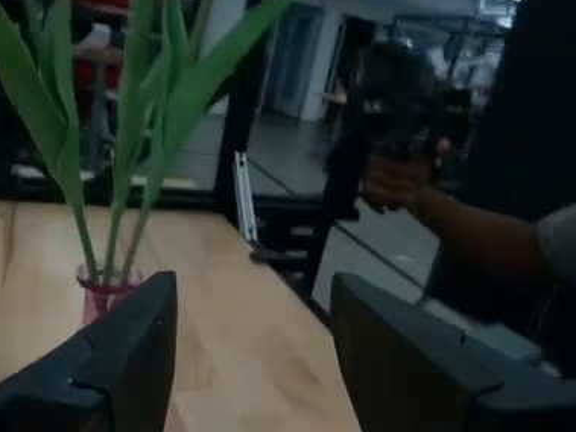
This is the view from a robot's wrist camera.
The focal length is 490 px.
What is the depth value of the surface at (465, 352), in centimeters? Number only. 7.4
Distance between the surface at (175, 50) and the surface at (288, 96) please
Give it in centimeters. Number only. 464.3
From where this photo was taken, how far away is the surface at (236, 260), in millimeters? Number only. 669
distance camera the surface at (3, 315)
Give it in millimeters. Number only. 426
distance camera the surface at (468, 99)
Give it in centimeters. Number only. 65.6
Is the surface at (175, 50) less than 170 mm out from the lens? Nope.
